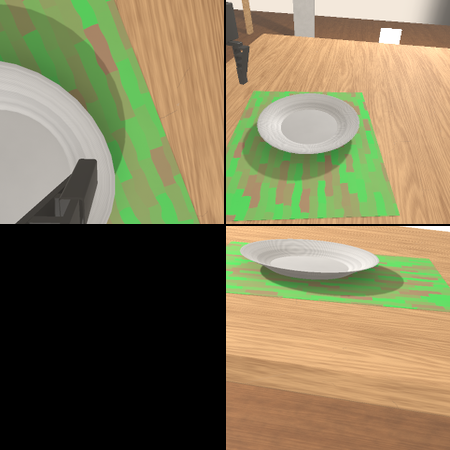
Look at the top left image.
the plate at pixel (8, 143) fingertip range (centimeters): 18.1
